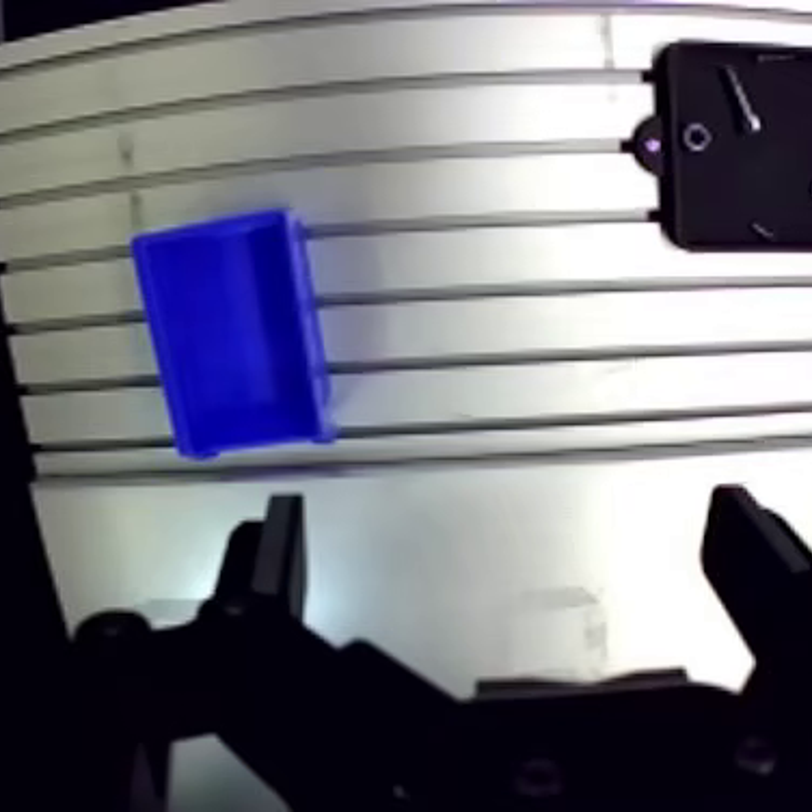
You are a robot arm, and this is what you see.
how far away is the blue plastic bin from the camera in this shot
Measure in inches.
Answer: 23.2 inches
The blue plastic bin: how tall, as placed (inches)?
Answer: 2.9 inches
